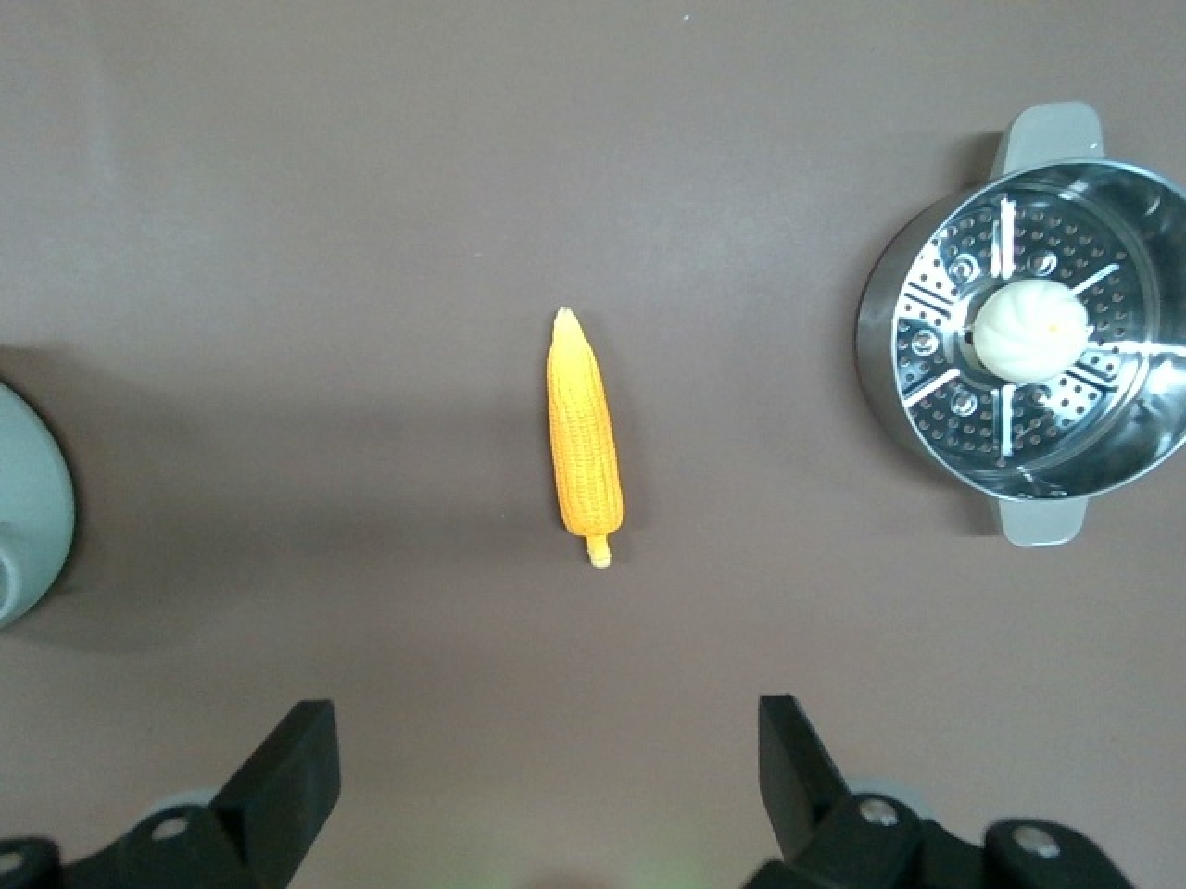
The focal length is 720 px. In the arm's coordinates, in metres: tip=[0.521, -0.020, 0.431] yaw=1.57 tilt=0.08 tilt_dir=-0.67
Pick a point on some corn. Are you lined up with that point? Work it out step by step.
Corn: at (582, 452)
Going straight down, the gripper lands at: (603, 432)
Error right in the image ≈ -0.016 m
Error up in the image ≈ -0.014 m
Image right, in the arm's axes = (cos(yaw), sin(yaw)) = (cos(1.57), sin(1.57)) = (0.001, 1.000)
Image up, in the arm's axes = (-sin(yaw), cos(yaw)) = (-1.000, 0.001)
Move = error right · image right + error up · image up = -0.016 · (0.001, 1.000) + (-0.014) · (-1.000, 0.001) = (0.014, -0.016) m
Target = tip + move = (0.521, -0.020) + (0.014, -0.016) = (0.535, -0.036) m
Distance to move = √(0.014² + (-0.016)²) = 0.021 m
Lined up (within 0.02 m)? 0.021 ≥ 0.02, so no
